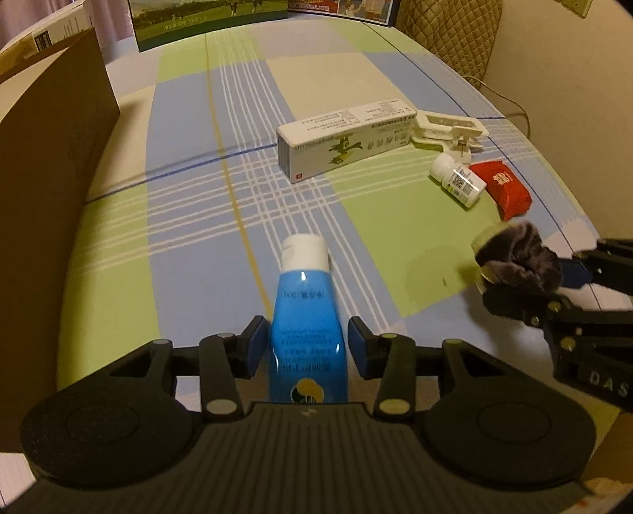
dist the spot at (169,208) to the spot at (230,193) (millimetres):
48
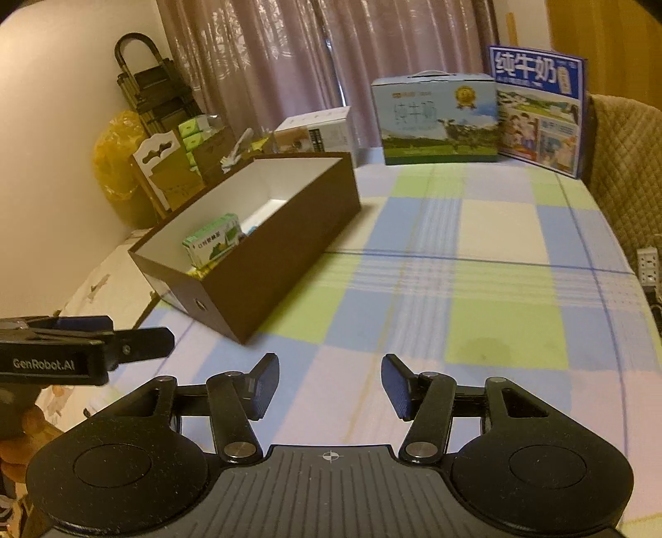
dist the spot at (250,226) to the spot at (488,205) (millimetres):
455
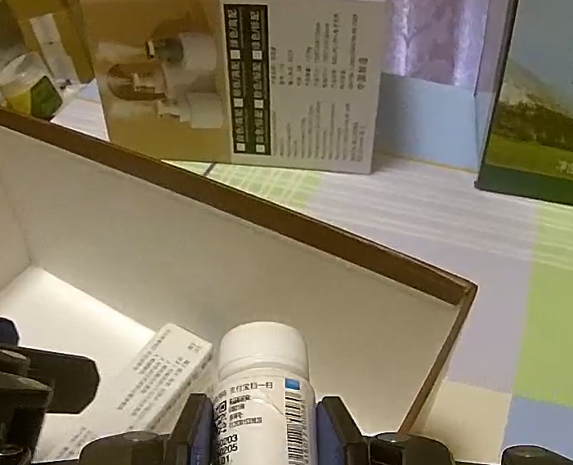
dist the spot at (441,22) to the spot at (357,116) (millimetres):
1013
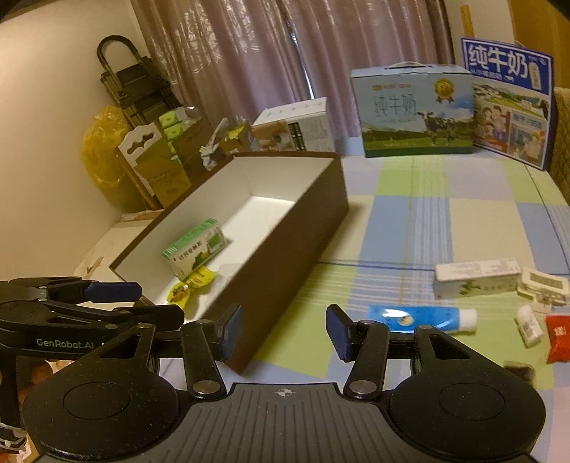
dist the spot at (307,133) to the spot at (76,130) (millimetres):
1430
